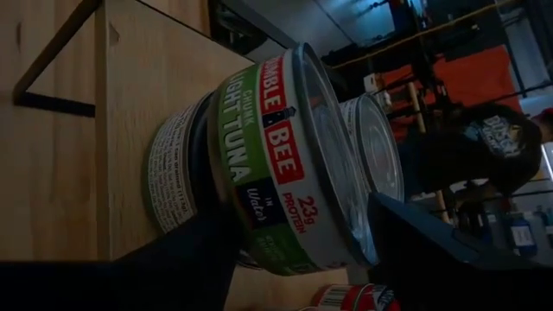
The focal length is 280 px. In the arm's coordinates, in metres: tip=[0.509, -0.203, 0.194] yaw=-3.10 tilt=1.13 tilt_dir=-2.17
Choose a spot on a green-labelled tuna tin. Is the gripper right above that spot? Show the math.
Green-labelled tuna tin: at (276, 164)
Where the gripper would land: (91, 248)
Gap right in the picture ≈ -0.029 m (measured in the arm's xy plane; from this camera angle, the point appears right of the landing spot)
Gap up in the picture ≈ 0.004 m
Picture right, in the arm's axes = (cos(yaw), sin(yaw)) = (cos(-3.10), sin(-3.10)) = (-0.999, -0.042)
Picture up, in the arm's axes = (-sin(yaw), cos(yaw)) = (0.042, -0.999)
Move = gap right × picture right + gap up × picture up = -0.029 × (-0.999, -0.042) + 0.004 × (0.042, -0.999) = (0.029, -0.003) m
Target = tip + move = (0.509, -0.203) + (0.029, -0.003) = (0.538, -0.206) m
Distance to move = √(0.029² + (-0.003)²) = 0.029 m
Lined up (within 0.02 m)? 0.029 ≥ 0.02, so no
